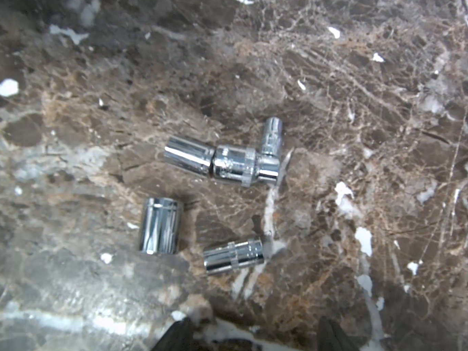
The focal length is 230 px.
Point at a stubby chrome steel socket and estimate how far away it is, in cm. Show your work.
Pixel: (235, 255)
Opposite edges: (203, 263), (263, 248)
Size in the image = √((263 − 203)² + (263 − 248)²) = 62 px
Real size ≈ 2.7 cm
Distance = focal length × real size ÷ size in the image = 230 × 2.7 ÷ 62 = 10.0 cm
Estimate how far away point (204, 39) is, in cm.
12.3
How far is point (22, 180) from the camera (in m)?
0.101
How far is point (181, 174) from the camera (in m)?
0.110
